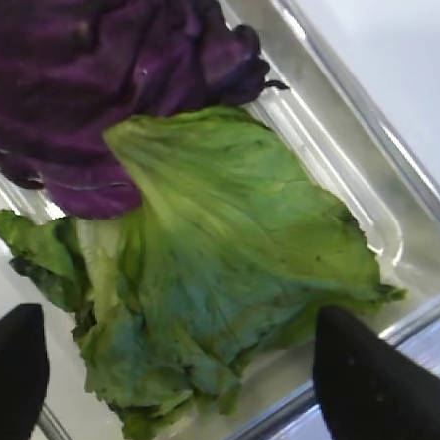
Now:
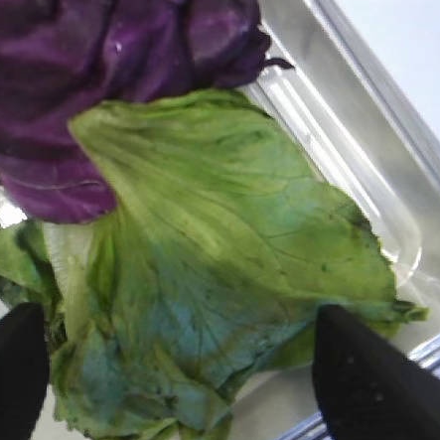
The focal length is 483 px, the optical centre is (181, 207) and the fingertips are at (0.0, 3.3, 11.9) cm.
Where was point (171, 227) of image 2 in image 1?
[187, 221]
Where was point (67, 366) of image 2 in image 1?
[97, 342]
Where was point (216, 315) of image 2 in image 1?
[225, 297]
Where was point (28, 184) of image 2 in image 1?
[67, 185]
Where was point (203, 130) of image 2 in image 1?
[213, 140]
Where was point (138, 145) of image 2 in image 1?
[160, 151]
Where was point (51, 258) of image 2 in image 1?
[83, 251]
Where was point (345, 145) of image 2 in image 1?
[334, 154]
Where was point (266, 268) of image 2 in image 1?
[268, 256]
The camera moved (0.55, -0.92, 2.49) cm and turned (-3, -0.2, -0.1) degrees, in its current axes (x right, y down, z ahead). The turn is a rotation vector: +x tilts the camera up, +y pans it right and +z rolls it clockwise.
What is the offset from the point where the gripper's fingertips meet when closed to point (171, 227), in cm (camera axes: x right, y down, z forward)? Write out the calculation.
In image 1: (187, 221)
Lens distortion: small
Corrected for the turn = (187, 221) rotated by (3, 0.2, 0.1) degrees = (189, 196)
Disparity in y = 196 - 227 = -31 px
Pixels from centre = 196 - 207 = -11 px
Depth = (focal length * move down - pixels from centre * move ahead) / disparity = (483 * (-0.92) - (-11) * 2.49) / (-31) = (-444.36 - (-27.39)) / (-31) = -416.97 / (-31) = 13.5 cm
Right of the camera = (x - centre x) * depth / focal length = (171 - 181) * 13.5 / 483 = -0.3 cm
Down from the camera = (y - centre y) * depth / focal length = (227 - 207) * 13.5 / 483 = 0.6 cm
Offset = (right, down, depth) - fingertips = (-0.3, 0.6, 13.5) - (0.0, 3.3, 11.9) = (-0.3, -2.7, 1.6) cm
Between the fingers? no
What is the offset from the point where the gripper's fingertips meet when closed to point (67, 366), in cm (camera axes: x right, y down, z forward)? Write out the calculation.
In image 1: (97, 342)
Lens distortion: small
Corrected for the turn = (97, 342) rotated by (3, 0.2, 0.1) degrees = (100, 315)
Disparity in y = 315 - 366 = -51 px
Pixels from centre = 315 - 207 = 108 px
Depth = (focal length * move down - pixels from centre * move ahead) / disparity = (483 * (-0.92) - 108 * 2.49) / (-51) = (-444.36 - 268.92) / (-51) = -713.28 / (-51) = 14.0 cm
Right of the camera = (x - centre x) * depth / focal length = (67 - 181) * 14.0 / 483 = -3.3 cm
Down from the camera = (y - centre y) * depth / focal length = (366 - 207) * 14.0 / 483 = 4.6 cm
Offset = (right, down, depth) - fingertips = (-3.3, 4.6, 14.0) - (0.0, 3.3, 11.9) = (-3.3, 1.3, 2.1) cm
Between the fingers? no
